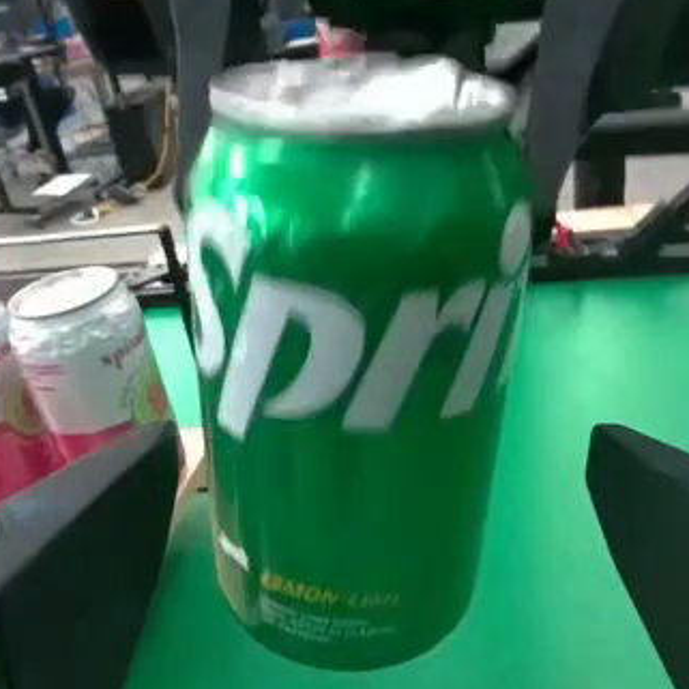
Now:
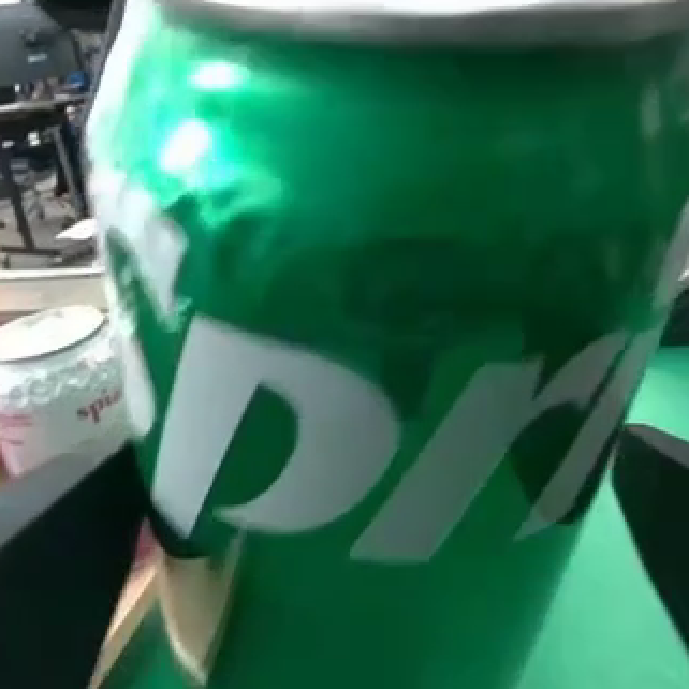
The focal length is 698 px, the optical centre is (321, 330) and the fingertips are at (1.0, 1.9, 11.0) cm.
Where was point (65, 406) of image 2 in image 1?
[91, 355]
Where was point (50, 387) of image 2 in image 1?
[76, 339]
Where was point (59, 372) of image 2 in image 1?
[83, 325]
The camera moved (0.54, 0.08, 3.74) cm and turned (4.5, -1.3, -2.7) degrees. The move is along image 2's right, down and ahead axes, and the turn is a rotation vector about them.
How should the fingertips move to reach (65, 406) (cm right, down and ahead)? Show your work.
Match in image 1: (91, 355)
Lens distortion: small
Without the rotation = (91, 355) rotated by (-4.5, 1.3, 2.7) degrees = (105, 399)
Parallax in x = 105 − 65 = 40 px
Pixels from centre = 105 − 321 = -216 px
Depth = (focal length × move right − pixels from centre × move ahead) ÷ parallax = (698 × 0.54 − (-216) × 3.74) ÷ 40 = (376.92 − (-807.84)) ÷ 40 = 1184.76 ÷ 40 = 29.6 cm
Right of the camera = (x − centre x) × depth ÷ focal length = (65 − 321) × 29.6 ÷ 698 = -10.9 cm
Down from the camera = (y − centre y) × depth ÷ focal length = (406 − 330) × 29.6 ÷ 698 = 3.2 cm
Offset = (right, down, depth) − fingertips = (-10.9, 3.2, 29.6) − (1.0, 1.9, 11.0) = (-11.9, 1.3, 18.6) cm
Is that point where the fingertips would close? no
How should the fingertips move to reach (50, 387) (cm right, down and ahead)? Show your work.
Match in image 1: (76, 339)
Lens distortion: small
Without the rotation = (76, 339) rotated by (-4.5, 1.3, 2.7) degrees = (91, 383)
Parallax in x = 91 − 50 = 41 px
Pixels from centre = 91 − 321 = -230 px
Depth = (focal length × move right − pixels from centre × move ahead) ÷ parallax = (698 × 0.54 − (-230) × 3.74) ÷ 41 = (376.92 − (-860.2)) ÷ 41 = 1237.12 ÷ 41 = 30.2 cm
Right of the camera = (x − centre x) × depth ÷ focal length = (50 − 321) × 30.2 ÷ 698 = -11.7 cm
Down from the camera = (y − centre y) × depth ÷ focal length = (387 − 330) × 30.2 ÷ 698 = 2.5 cm
Offset = (right, down, depth) − fingertips = (-11.7, 2.5, 30.2) − (1.0, 1.9, 11.0) = (-12.7, 0.6, 19.2) cm
Is that point where the fingertips would close? no
